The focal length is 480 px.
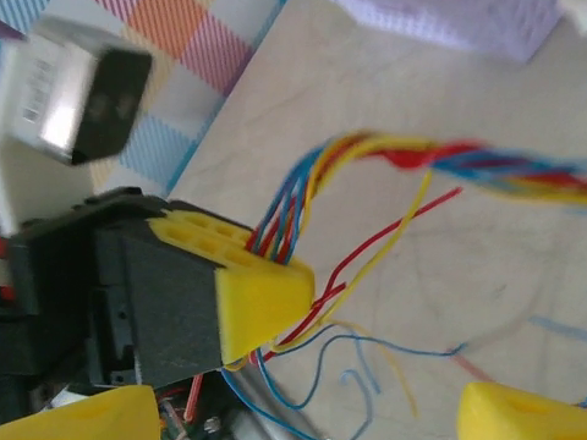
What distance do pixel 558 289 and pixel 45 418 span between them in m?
0.302

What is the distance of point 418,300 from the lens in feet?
1.190

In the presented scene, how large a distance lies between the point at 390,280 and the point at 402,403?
9.6cm

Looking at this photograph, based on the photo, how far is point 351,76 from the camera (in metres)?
0.534

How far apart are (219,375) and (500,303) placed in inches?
10.95

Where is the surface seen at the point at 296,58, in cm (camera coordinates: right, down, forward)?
(0.4, -21.2, 63.0)

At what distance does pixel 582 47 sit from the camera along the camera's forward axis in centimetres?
35.2

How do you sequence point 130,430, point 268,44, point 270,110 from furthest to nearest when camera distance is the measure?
point 268,44 > point 270,110 > point 130,430

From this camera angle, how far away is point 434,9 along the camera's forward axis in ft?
1.203

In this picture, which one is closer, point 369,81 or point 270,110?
point 369,81

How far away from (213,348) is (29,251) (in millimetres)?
65

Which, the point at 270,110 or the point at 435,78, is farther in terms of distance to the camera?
the point at 270,110

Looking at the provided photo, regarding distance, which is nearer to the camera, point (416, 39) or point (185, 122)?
point (416, 39)

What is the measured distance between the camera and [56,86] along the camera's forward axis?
0.485 feet

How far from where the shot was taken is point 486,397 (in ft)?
0.264

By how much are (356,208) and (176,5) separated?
444mm

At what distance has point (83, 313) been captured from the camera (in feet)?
0.549

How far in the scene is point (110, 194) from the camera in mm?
201

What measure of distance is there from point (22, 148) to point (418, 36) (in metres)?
0.406

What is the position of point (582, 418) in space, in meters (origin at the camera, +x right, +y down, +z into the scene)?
(0.045, 0.031, 0.072)

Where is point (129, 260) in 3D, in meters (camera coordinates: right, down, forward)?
(-0.055, 0.014, 0.162)

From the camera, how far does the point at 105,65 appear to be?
151 millimetres

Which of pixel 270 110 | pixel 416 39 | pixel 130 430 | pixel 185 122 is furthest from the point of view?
pixel 185 122
